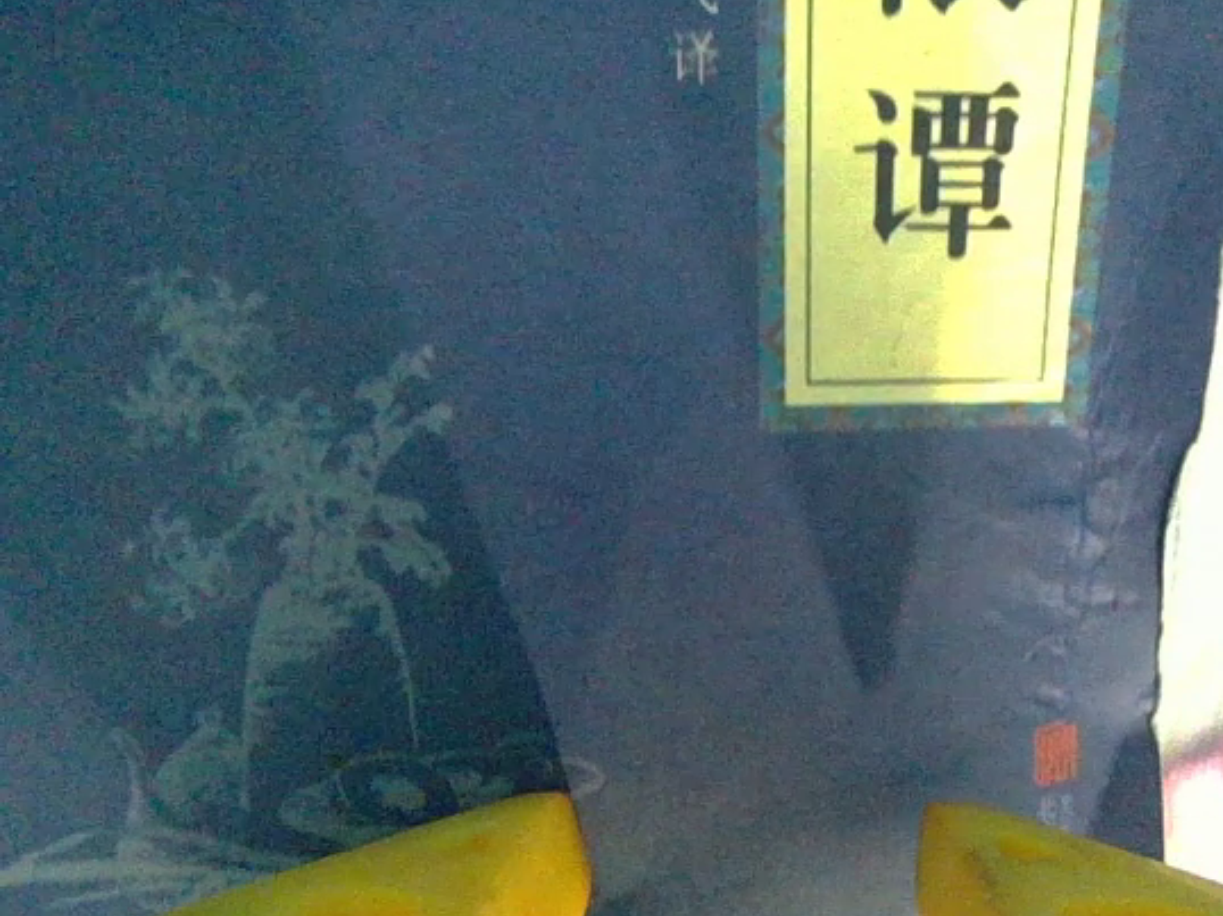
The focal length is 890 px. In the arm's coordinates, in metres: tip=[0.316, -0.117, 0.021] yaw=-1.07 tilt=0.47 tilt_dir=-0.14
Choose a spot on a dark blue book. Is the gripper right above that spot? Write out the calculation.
Dark blue book: pixel (571, 435)
Spot straight below the gripper: (722, 821)
Error right in the picture ≈ -0.016 m
Error up in the picture ≈ 0.043 m
Picture right, in the arm's axes = (cos(yaw), sin(yaw)) = (cos(-1.07), sin(-1.07)) = (0.480, -0.877)
Picture up, in the arm's axes = (-sin(yaw), cos(yaw)) = (0.877, 0.480)
Move = error right × picture right + error up × picture up = -0.016 × (0.480, -0.877) + 0.043 × (0.877, 0.480) = (0.030, 0.035) m
Target = tip + move = (0.316, -0.117) + (0.030, 0.035) = (0.346, -0.082) m
Distance to move = √(0.030² + 0.035²) = 0.046 m
Lined up (within 0.02 m)? 0.046 ≥ 0.02, so no
